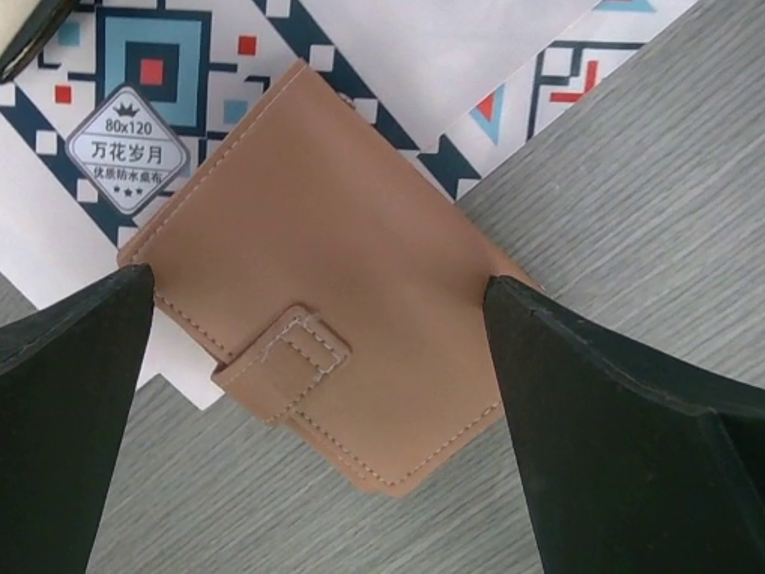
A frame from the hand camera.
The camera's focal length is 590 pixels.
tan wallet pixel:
(310,244)
